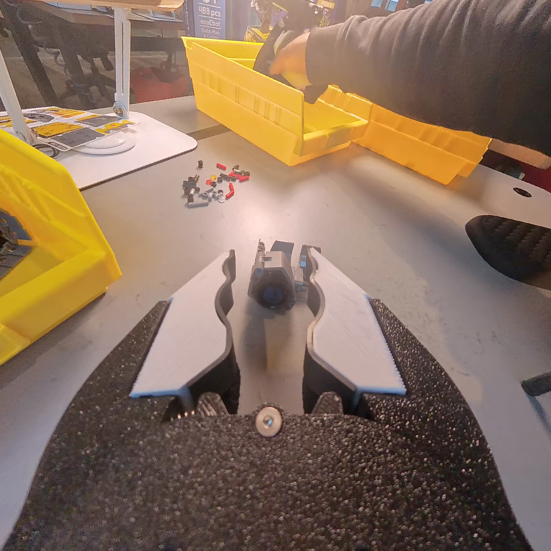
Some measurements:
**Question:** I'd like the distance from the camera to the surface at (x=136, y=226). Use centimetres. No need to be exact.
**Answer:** 24

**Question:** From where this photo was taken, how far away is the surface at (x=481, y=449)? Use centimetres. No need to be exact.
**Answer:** 5

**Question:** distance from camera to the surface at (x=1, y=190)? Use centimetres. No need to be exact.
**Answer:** 17

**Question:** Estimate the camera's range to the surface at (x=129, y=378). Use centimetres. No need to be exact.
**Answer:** 6

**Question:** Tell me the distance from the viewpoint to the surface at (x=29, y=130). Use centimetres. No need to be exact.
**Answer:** 27

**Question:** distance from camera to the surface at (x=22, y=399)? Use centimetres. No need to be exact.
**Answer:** 14

